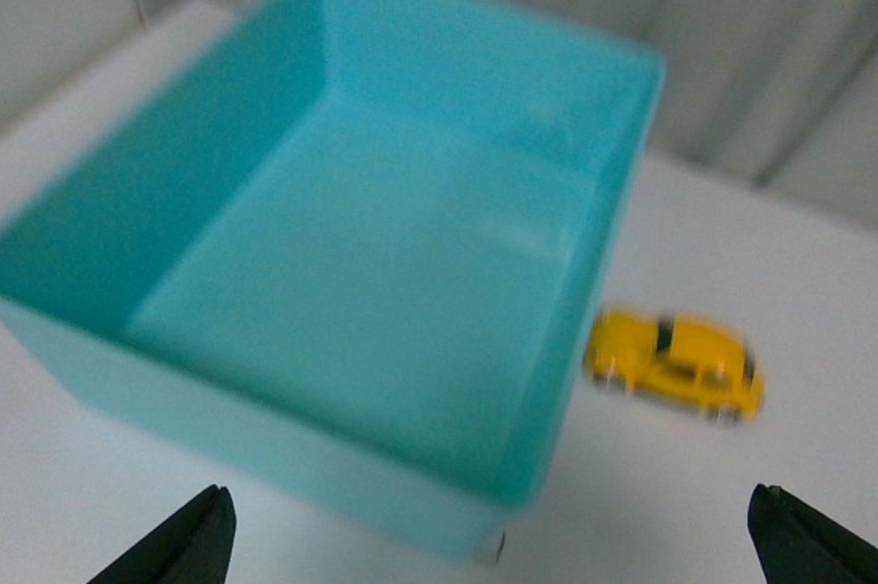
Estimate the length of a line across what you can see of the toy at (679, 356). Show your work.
True size ≈ 5.1 cm
Endpoints: (666, 400), (693, 316)
Size in the image = √((693 − 666)² + (400 − 316)²) = 88 px
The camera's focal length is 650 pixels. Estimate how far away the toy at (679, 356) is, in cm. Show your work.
Depth = focal length × true size ÷ size in the image = 650 × 5.1 ÷ 88 = 37.7 cm
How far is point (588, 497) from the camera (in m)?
0.343
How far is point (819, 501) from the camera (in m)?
0.360
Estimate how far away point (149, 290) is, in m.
0.375
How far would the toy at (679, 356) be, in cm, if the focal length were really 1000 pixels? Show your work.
Depth = focal length × true size ÷ size in the image = 1000 × 5.1 ÷ 88 = 58.0 cm
